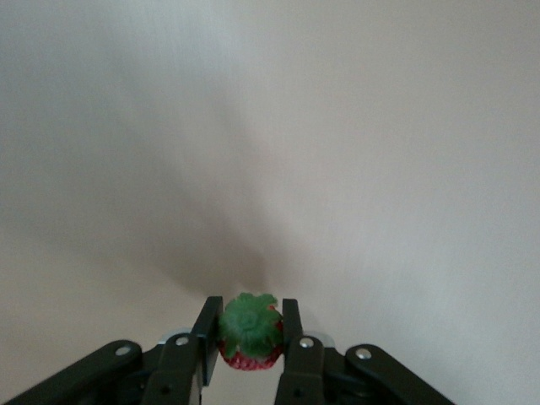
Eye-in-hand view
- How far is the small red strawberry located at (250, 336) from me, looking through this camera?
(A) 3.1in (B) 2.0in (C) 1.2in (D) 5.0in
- D
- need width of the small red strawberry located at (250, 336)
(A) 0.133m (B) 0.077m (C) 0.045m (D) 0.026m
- D
